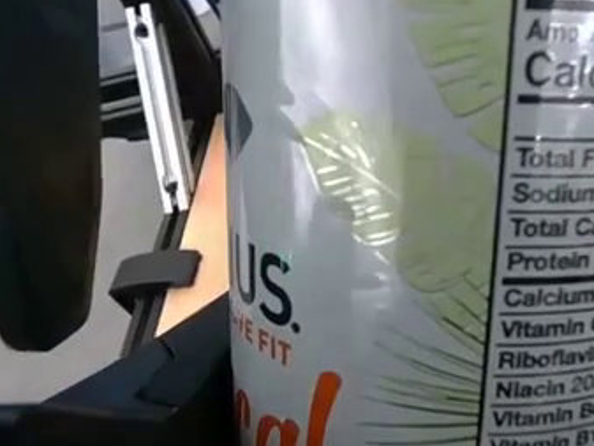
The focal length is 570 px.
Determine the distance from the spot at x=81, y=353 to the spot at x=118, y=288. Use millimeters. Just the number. 43
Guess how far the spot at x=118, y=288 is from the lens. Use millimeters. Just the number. 383
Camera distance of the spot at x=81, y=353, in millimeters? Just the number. 369
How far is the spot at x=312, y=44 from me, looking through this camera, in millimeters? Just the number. 53
